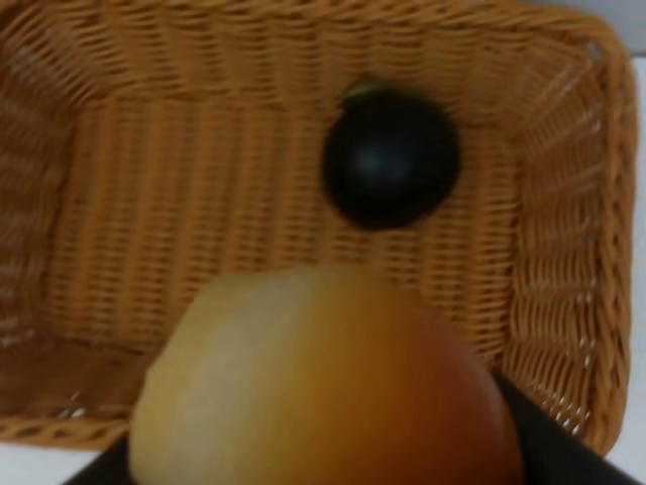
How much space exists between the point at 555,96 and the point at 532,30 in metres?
0.039

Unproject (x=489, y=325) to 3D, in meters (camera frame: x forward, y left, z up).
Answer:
(0.330, -0.090, -0.042)

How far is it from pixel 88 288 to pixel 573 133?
26.6 centimetres

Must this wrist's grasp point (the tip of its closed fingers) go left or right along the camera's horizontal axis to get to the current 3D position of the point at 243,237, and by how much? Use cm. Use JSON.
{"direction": "left", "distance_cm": 4.8}

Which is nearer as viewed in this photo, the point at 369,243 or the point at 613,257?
the point at 613,257

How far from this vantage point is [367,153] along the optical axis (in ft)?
1.034

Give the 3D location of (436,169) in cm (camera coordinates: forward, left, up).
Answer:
(32.0, -6.0, 4.1)

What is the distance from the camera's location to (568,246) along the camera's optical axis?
0.296m

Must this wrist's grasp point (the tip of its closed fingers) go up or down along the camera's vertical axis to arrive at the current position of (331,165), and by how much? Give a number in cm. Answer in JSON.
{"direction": "up", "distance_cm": 7.5}

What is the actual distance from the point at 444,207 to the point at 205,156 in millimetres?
135

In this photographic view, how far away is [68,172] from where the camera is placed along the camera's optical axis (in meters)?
0.344

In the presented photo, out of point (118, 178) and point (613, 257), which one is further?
point (118, 178)

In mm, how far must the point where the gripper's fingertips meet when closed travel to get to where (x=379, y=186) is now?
208

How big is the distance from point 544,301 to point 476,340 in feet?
0.140

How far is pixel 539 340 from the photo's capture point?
0.305 meters

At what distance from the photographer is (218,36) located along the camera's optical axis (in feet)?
1.021

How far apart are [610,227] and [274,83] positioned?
185 mm

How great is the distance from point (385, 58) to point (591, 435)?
0.243 m

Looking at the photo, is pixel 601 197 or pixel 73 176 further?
pixel 73 176

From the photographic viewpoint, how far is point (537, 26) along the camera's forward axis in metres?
0.286

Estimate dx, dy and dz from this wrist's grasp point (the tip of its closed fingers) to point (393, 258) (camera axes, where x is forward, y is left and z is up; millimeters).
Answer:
(213, -34, 25)

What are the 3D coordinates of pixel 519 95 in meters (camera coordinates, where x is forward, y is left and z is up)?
(0.324, -0.104, 0.080)

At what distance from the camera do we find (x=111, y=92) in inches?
13.60

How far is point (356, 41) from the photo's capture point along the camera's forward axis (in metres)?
0.303

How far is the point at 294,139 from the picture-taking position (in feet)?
1.099
